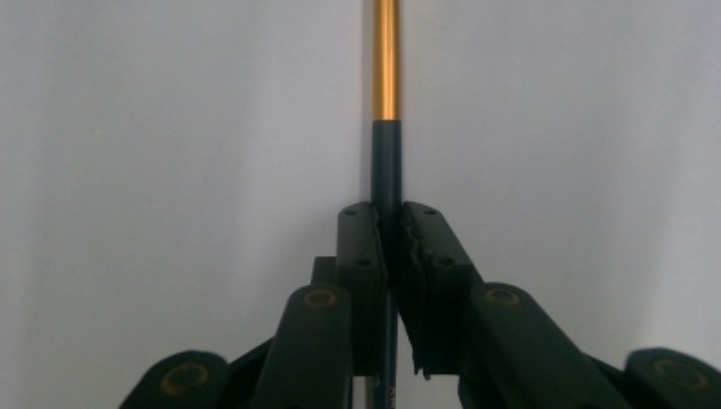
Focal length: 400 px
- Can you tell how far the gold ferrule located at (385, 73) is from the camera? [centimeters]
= 10.2
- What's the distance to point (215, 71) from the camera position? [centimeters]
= 10.3
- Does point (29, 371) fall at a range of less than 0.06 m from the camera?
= no
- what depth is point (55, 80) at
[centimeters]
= 10.1
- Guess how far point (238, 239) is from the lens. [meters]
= 0.107
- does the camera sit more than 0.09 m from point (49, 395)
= yes
